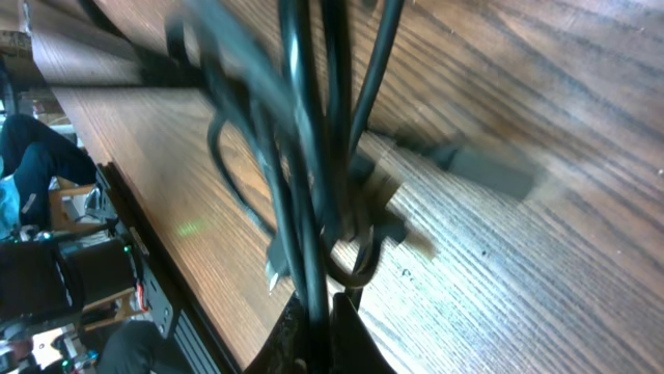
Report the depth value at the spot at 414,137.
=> 0.167 m
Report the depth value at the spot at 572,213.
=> 0.130 m
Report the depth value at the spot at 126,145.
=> 0.433 m
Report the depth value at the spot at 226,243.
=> 0.312 m
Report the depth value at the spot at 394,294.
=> 0.195 m
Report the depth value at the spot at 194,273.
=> 0.371 m
